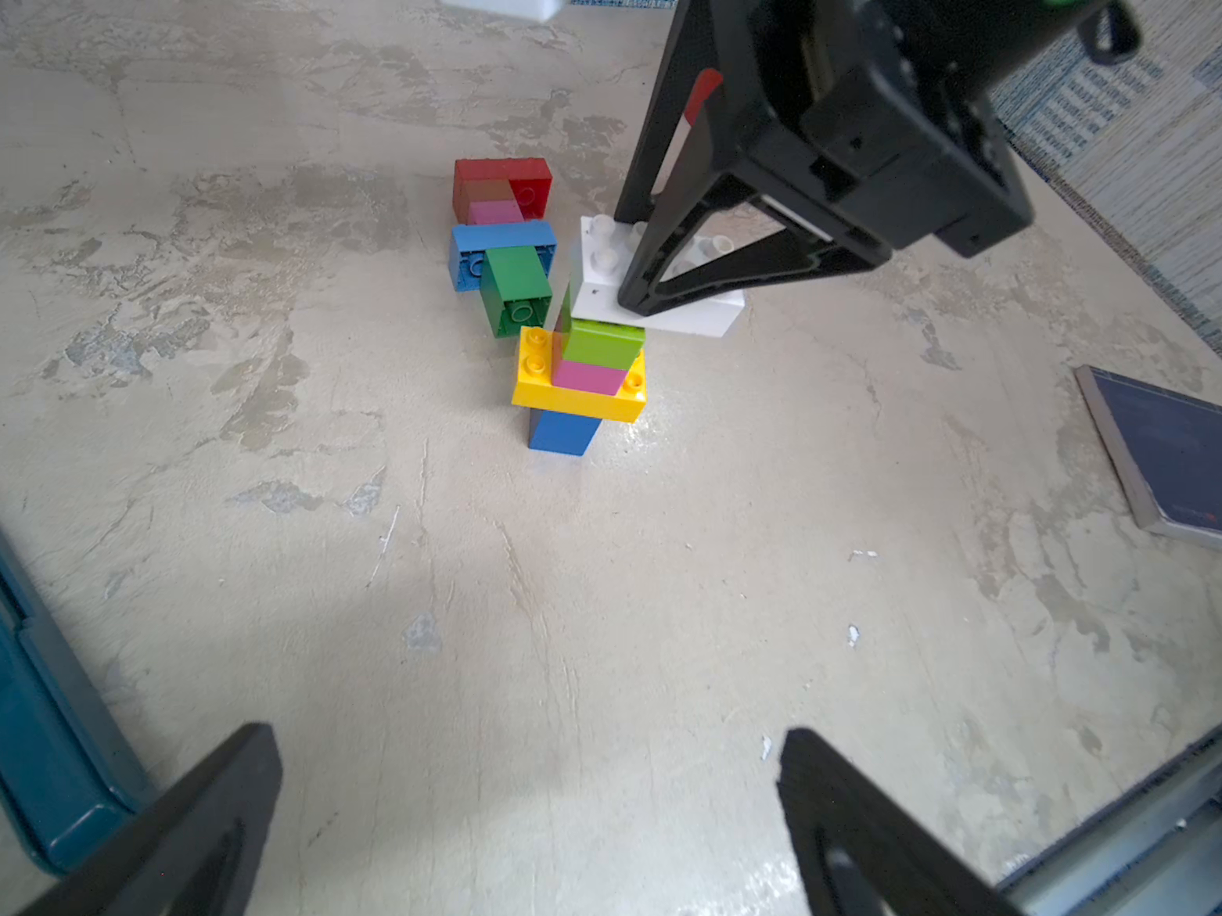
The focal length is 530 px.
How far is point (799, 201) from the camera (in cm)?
13.1
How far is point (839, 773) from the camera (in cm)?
8.2
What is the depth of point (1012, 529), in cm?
33.0
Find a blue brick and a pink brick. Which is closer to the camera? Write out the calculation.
Blue brick: at (561, 432), depth ~ 27.6 cm
Pink brick: at (488, 213), depth ~ 32.6 cm
Depths: 27.6 < 32.6
Closer: blue brick
